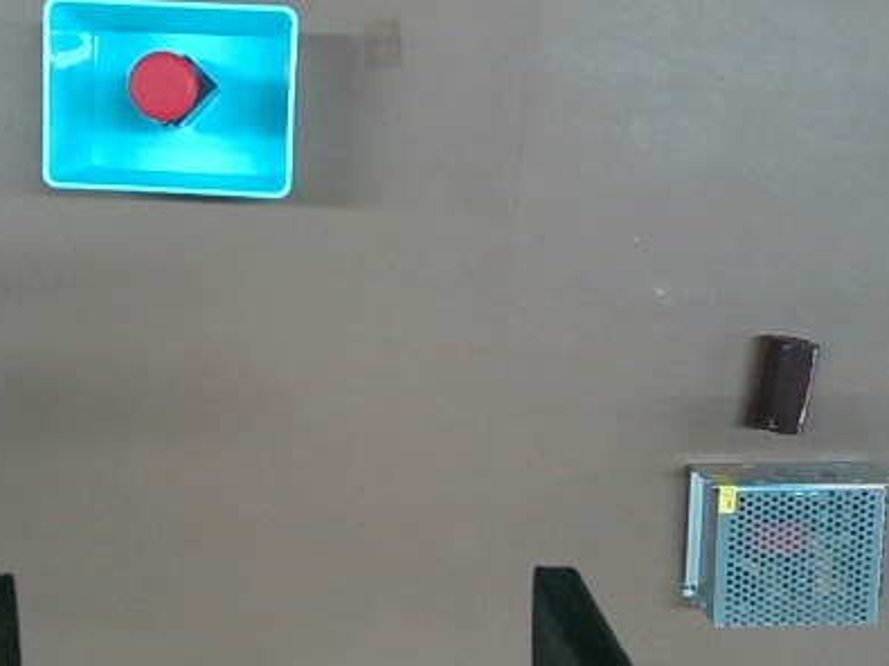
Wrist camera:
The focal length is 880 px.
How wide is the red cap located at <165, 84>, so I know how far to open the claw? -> 1.6 inches
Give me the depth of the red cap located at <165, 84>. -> 19.4 inches
